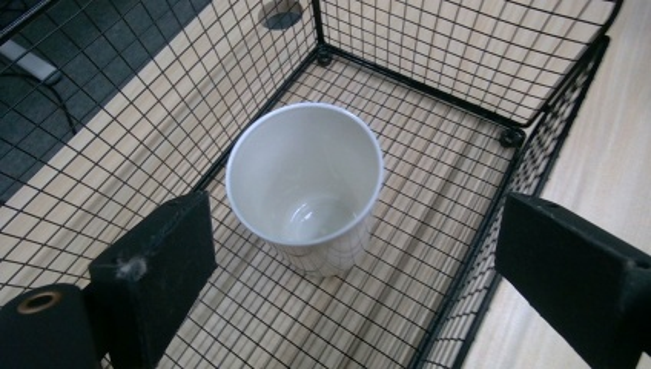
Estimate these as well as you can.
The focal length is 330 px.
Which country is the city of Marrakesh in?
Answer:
Marrakesh is in Morocco.
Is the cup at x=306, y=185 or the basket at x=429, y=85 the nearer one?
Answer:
The cup, it seems.
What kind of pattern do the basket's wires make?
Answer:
The thin black wires cross to form a grid.
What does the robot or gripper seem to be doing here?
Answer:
It seems to be either picking up a white cup from a wire basket or placing it there.
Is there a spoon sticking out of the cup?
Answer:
No, there is no spoon in the cup.
